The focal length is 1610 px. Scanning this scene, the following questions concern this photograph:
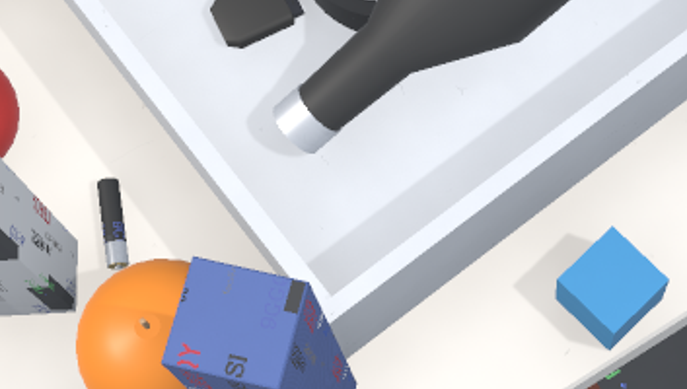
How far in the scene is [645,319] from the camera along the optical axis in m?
0.76

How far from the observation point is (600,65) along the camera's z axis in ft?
2.64

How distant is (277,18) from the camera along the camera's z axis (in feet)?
2.68

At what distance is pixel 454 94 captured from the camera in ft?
2.65
